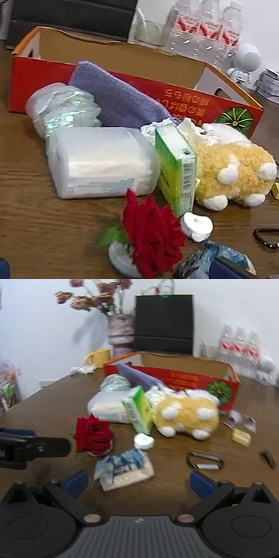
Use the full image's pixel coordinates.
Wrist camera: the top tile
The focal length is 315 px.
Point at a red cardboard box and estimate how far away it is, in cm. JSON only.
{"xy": [234, 103], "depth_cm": 37.2}
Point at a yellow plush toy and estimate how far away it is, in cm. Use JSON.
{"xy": [234, 170], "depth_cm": 26.6}
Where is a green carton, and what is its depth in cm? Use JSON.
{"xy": [175, 166], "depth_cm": 23.7}
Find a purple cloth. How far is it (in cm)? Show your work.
Position in the image: (116, 99)
Endpoints: (69, 78), (148, 124)
Apparent size = √((148 − 69)² + (124 − 78)²) = 91 px
Physical size ≈ 9.6 cm
Distance from the camera = focal length × physical size ÷ apparent size = 315 × 9.6 ÷ 91 = 33.2 cm
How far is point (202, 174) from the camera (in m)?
0.274
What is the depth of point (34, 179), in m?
0.270
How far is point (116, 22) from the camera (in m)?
0.600
